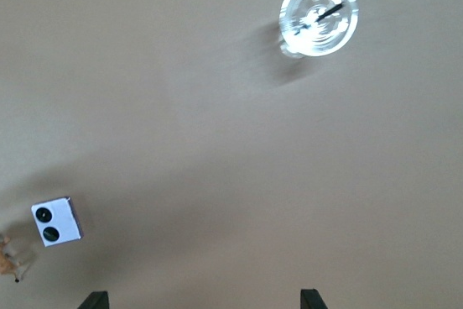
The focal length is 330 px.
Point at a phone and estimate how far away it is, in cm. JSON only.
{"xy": [58, 221], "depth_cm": 61.0}
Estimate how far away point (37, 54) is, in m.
0.564
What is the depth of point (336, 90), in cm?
56.8
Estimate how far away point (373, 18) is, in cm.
54.2
